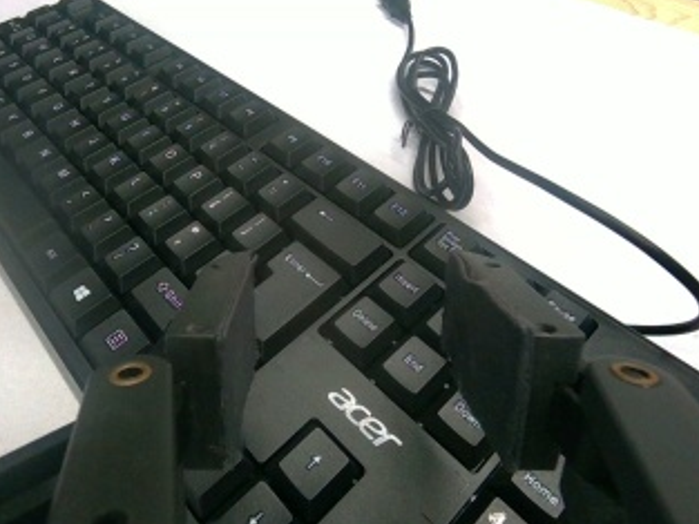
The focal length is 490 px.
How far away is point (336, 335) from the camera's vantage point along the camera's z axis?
144mm

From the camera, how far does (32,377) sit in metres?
0.15

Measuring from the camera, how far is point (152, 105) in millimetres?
215

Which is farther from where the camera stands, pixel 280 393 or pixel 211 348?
pixel 280 393

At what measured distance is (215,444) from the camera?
73mm

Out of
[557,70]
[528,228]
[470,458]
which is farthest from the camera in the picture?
[557,70]

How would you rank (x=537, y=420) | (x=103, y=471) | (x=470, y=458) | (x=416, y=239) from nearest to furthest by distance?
(x=103, y=471) < (x=537, y=420) < (x=470, y=458) < (x=416, y=239)

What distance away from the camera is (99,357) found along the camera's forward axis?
0.452 feet

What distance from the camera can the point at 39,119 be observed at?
213 mm

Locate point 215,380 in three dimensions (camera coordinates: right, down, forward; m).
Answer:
(-0.020, 0.018, 0.071)

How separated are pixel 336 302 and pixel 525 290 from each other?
7.7cm

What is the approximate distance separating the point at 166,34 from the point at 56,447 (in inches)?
11.81

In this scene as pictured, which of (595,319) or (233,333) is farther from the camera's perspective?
(595,319)

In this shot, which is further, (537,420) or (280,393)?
(280,393)

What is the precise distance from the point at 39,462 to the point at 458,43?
298mm

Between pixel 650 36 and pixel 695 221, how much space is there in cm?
15.6

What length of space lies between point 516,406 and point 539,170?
16.8 centimetres

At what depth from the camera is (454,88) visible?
24.1 centimetres

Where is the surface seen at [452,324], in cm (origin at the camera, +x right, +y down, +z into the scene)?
(2.0, 1.3, 10.0)

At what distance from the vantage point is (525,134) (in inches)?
9.33

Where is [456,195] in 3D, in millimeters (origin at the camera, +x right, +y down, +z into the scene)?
(40, -26, 190)

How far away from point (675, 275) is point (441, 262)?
62 millimetres

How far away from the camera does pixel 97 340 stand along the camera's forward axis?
0.462 ft
